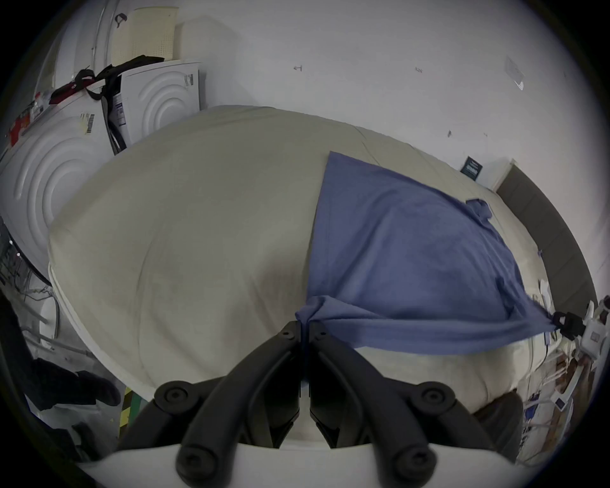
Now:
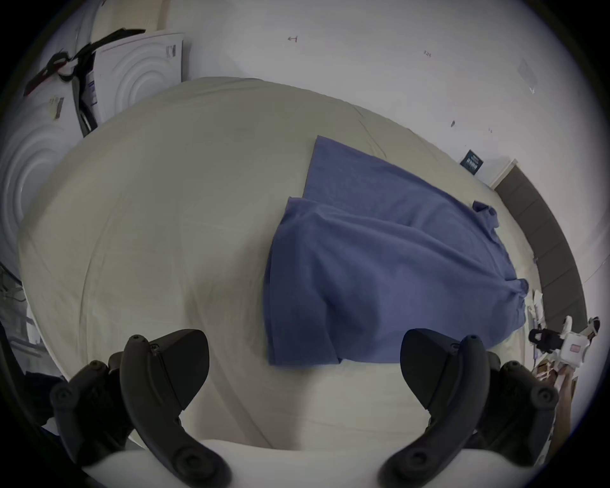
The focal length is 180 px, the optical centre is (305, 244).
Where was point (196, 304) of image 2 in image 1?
[274, 288]
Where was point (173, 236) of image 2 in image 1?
[253, 251]
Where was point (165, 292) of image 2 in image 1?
[253, 283]
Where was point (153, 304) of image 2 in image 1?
[244, 290]
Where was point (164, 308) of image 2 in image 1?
[252, 292]
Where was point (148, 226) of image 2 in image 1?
[232, 245]
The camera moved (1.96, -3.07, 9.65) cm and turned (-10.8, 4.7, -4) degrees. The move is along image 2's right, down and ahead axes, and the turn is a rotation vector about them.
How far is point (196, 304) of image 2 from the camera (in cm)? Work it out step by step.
Match in image 1: (274, 288)
Lens distortion: too large to triangulate
Estimated depth ≈ 10.1 cm
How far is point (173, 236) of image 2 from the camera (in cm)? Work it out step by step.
Match in image 1: (253, 251)
Lens distortion: too large to triangulate
Estimated depth ≈ 11.5 cm
